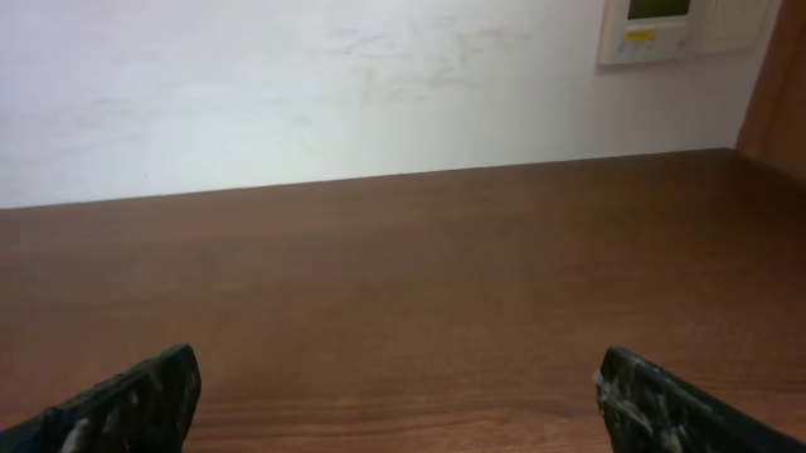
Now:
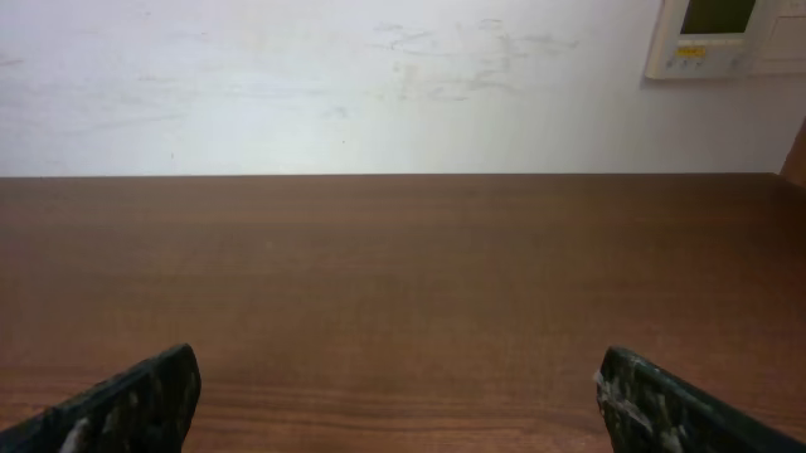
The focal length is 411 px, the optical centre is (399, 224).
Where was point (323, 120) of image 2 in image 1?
[286, 129]
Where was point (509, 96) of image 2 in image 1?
[469, 91]
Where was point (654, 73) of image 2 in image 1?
[606, 59]
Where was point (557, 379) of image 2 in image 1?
[529, 367]
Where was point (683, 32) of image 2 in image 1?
[630, 17]
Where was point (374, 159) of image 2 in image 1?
[342, 164]
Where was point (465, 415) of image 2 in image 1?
[440, 412]
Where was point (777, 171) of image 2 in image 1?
[732, 145]
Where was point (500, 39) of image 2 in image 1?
[455, 36]
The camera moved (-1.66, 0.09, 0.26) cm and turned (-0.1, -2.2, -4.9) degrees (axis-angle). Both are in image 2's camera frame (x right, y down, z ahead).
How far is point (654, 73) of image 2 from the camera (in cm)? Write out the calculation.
In image 1: (606, 59)
Lens distortion: small
Corrected for the turn = (606, 59) rotated by (0.1, 2.2, 4.9) degrees = (640, 74)
Shift in x = 640 - 654 = -14 px
Pixels from centre = 640 - 399 = 241 px
Depth = (focal length × move right - pixels from centre × move ahead) / shift = (411 × (-1.66) - 241 × 0.26) / (-14) = (-682.26 - 62.66) / (-14) = -744.92 / (-14) = 53.2 cm
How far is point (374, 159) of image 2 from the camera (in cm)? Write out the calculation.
In image 1: (342, 164)
Lens distortion: small
Corrected for the turn = (342, 164) rotated by (0.1, 2.2, 4.9) degrees = (363, 160)
Shift in x = 363 - 374 = -11 px
Pixels from centre = 363 - 399 = -36 px
Depth = (focal length × move right - pixels from centre × move ahead) / shift = (411 × (-1.66) - (-36) × 0.26) / (-11) = (-682.26 - (-9.36)) / (-11) = -672.9 / (-11) = 61.2 cm
